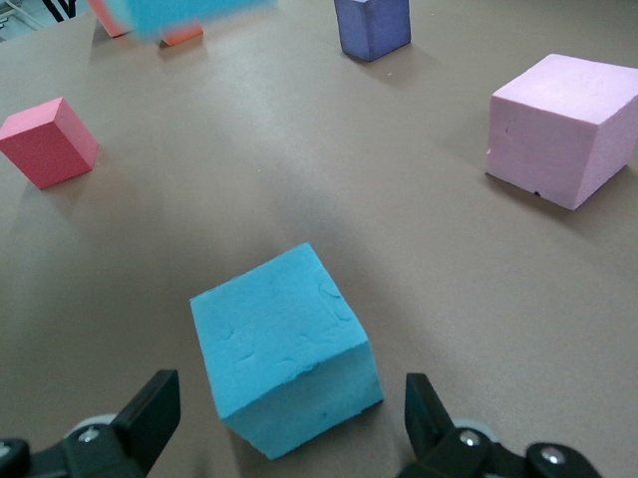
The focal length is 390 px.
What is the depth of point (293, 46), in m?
0.522
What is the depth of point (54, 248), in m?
0.329
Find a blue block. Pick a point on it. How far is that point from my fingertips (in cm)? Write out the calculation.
Where the fingertips would meet: at (296, 380), depth ~ 16.4 cm
Blue block: at (373, 25), depth ~ 41.3 cm
Ahead = object depth - fingertip depth = 41.3 - 16.4 = 24.9 cm
Right of the fingertips ~ 6.7 cm
Down from the fingertips ~ -29.2 cm
Distance = sqrt(ahead**2 + right**2 + down**2) = sqrt(24.9**2 + 6.7**2 + (-29.2)**2) = 39.0 cm
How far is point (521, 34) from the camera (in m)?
0.408
